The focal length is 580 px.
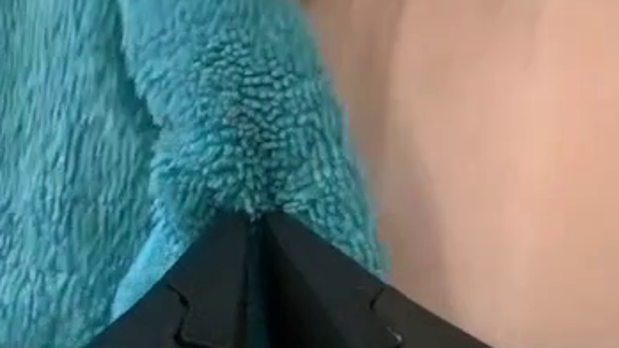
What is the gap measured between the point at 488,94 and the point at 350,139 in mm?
30

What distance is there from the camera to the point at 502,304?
11.3cm

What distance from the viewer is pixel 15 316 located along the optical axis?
109 mm

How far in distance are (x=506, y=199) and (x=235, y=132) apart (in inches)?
2.10

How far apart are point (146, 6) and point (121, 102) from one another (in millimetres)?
21

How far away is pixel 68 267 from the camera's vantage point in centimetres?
11.1

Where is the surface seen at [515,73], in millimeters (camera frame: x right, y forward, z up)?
(41, 124, 21)

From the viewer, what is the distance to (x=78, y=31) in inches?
4.83

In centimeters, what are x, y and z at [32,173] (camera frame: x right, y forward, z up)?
(-5.9, 11.5, 0.0)

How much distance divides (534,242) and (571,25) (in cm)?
4.7

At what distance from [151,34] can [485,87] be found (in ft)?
0.23

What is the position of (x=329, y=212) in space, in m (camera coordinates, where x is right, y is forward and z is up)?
(0.003, 0.111, -0.007)

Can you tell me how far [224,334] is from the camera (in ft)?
0.20

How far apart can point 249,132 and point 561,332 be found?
0.07 metres

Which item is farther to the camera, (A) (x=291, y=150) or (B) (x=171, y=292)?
(A) (x=291, y=150)

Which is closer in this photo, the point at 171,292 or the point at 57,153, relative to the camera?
the point at 171,292

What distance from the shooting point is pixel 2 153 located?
0.12 m

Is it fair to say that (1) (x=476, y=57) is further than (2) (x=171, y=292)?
Yes

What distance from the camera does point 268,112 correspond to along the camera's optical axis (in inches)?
4.44

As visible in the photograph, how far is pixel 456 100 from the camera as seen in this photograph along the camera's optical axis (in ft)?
0.40

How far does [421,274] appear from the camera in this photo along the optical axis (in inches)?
4.45
